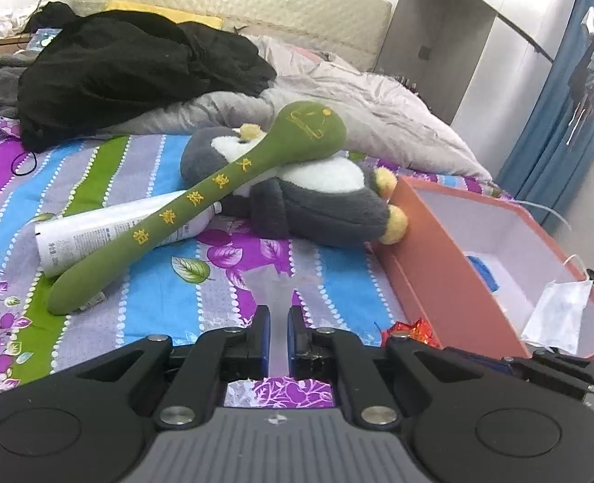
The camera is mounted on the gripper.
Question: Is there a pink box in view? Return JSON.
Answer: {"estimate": true}

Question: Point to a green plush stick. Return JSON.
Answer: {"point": [198, 202]}

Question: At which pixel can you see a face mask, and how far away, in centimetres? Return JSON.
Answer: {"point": [558, 312], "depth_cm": 37.8}

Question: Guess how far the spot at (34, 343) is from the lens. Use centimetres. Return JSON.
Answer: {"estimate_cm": 22.6}

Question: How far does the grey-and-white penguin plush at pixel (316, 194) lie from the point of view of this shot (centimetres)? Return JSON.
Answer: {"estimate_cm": 42.5}

